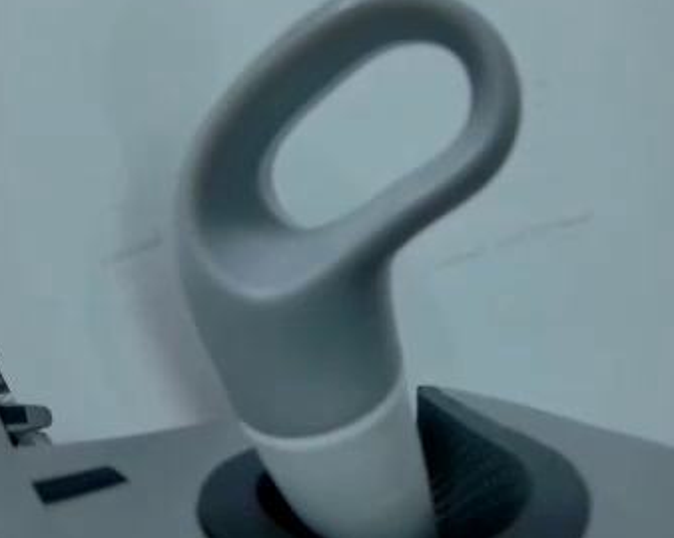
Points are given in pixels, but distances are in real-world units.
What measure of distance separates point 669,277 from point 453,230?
438 mm

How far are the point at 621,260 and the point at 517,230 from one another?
206 mm

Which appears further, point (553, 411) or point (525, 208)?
point (553, 411)

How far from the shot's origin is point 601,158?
312 millimetres

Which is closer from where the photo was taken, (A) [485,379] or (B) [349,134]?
(B) [349,134]

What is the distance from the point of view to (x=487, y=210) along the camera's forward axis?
1.178ft

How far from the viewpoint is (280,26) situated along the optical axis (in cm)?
33.1

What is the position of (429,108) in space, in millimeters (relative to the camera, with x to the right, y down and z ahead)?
(112, -205, 336)

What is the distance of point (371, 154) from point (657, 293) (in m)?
0.554

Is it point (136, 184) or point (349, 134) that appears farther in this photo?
point (136, 184)

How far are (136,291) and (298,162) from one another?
333mm

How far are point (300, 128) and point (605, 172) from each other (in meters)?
0.447

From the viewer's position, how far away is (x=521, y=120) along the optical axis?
0.318 metres

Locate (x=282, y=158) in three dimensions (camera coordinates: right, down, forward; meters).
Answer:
(-0.074, -0.141, 0.379)

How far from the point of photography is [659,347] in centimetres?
37.0

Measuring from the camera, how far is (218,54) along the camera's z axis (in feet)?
1.152

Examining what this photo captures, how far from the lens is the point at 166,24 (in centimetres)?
34.6

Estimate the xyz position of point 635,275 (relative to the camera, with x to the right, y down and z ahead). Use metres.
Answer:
(0.485, 0.026, 0.347)

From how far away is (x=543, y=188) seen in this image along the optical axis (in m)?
0.339

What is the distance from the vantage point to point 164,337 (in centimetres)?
47.6

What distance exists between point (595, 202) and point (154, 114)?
2.168 feet
